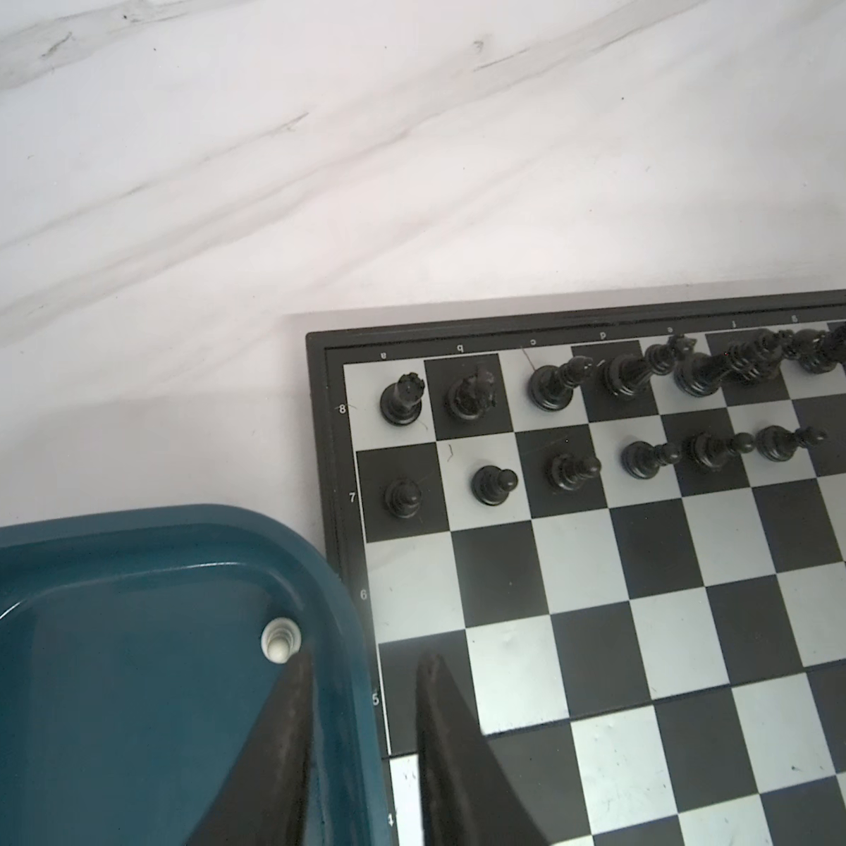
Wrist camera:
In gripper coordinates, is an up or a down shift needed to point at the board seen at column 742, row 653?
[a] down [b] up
a
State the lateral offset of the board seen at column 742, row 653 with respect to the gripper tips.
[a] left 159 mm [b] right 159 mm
b
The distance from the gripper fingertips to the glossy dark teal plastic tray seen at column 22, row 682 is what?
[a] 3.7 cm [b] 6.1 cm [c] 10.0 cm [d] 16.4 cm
d
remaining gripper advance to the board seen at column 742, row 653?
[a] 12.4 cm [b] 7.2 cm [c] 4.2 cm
b
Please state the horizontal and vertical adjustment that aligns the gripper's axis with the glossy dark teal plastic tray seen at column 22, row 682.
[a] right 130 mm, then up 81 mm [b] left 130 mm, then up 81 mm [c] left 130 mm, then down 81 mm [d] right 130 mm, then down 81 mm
c
